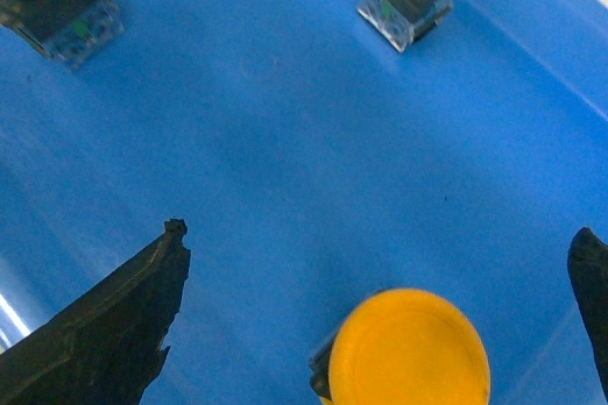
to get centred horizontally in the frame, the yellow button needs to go left.
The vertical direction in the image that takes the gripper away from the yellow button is up.
